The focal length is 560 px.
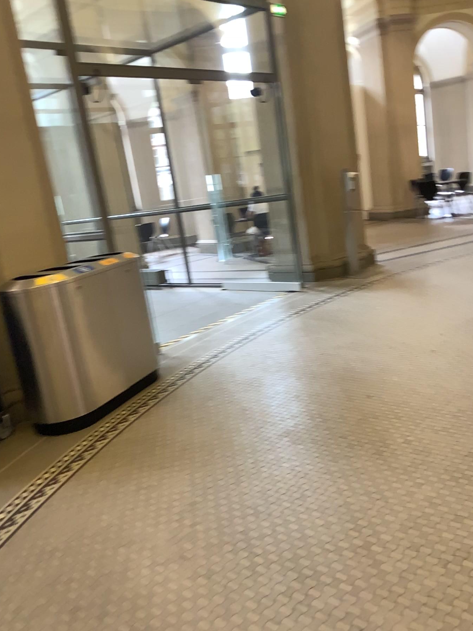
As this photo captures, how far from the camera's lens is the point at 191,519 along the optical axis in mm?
2468

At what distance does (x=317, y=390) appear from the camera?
368cm

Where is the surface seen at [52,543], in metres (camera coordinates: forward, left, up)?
(2.45, 0.81, -1.00)

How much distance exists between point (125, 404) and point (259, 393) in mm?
958

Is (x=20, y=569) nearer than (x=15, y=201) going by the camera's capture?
Yes

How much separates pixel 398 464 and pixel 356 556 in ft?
2.24

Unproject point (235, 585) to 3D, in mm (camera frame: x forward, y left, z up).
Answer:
(2030, 2, -980)

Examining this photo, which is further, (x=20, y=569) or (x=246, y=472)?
(x=246, y=472)

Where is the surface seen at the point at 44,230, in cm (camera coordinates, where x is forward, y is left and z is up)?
(420, 145, 64)

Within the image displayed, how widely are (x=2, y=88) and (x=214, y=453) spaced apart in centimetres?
289

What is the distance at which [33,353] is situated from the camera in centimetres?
349

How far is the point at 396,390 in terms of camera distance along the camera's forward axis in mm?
3480

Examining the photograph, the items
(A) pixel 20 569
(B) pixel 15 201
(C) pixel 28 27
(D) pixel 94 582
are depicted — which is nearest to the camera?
(D) pixel 94 582

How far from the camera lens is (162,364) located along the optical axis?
15.4 feet

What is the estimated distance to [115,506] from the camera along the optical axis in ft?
8.75

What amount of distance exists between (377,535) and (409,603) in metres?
0.36

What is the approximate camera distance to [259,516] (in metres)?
2.41

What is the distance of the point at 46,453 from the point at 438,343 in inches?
111

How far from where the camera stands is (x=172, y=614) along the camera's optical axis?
194 cm

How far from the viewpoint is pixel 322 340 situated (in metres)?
4.67

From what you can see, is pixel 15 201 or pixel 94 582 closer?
pixel 94 582

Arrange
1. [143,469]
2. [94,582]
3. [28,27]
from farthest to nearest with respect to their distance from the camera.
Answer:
[28,27] > [143,469] > [94,582]

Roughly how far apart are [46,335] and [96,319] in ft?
1.48
